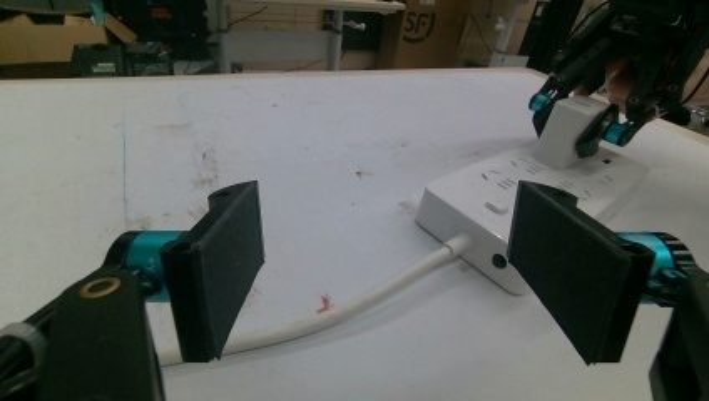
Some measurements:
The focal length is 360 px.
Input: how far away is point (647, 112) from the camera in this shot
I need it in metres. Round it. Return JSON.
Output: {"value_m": 0.27}
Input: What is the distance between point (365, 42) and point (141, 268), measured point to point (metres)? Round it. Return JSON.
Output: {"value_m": 2.82}
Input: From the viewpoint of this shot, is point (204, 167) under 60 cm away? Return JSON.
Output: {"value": true}
